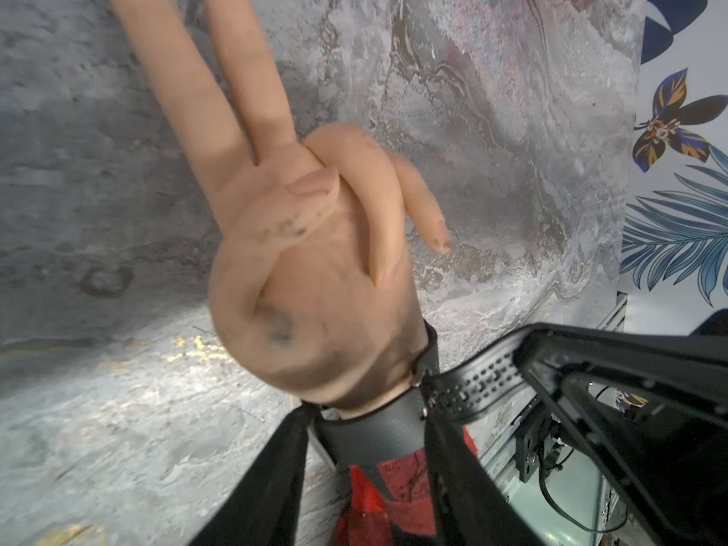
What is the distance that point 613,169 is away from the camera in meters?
0.416

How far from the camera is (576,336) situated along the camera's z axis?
10.2 centimetres

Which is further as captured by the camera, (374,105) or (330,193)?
(374,105)

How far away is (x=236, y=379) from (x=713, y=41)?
0.694 m

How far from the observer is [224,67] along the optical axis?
0.097 meters

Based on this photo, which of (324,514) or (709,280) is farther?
(709,280)

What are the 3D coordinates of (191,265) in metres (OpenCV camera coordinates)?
(-0.070, -0.003, 0.124)

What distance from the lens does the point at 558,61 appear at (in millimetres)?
278

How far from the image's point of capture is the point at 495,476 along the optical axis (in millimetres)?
337

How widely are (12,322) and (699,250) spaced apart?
738 millimetres

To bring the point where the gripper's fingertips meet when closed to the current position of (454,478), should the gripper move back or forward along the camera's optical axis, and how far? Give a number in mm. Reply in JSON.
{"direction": "back", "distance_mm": 24}

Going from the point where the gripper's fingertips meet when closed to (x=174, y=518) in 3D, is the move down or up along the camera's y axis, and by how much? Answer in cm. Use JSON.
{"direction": "down", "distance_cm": 5.4}

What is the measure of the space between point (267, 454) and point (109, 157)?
0.104 metres

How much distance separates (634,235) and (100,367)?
713 millimetres

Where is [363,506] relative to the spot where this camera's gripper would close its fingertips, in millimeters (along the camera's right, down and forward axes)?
(-1, 78, 82)

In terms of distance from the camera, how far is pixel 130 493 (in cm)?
12.7

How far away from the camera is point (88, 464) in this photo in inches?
4.59

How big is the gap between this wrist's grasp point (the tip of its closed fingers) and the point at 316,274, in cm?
4.9

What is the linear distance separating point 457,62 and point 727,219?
53.4 cm

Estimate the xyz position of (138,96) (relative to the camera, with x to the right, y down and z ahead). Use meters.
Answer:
(-0.079, -0.058, 0.104)

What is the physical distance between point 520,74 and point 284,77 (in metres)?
0.209

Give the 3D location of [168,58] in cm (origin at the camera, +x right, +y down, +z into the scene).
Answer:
(-5.2, -5.4, 7.9)

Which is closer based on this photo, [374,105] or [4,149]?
[4,149]

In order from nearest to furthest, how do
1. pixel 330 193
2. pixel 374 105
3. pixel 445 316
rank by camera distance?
pixel 330 193
pixel 374 105
pixel 445 316

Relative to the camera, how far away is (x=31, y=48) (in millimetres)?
88

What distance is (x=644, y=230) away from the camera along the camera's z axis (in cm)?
51.7

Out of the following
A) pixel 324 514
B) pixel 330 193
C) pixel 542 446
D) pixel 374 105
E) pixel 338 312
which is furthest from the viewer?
pixel 542 446
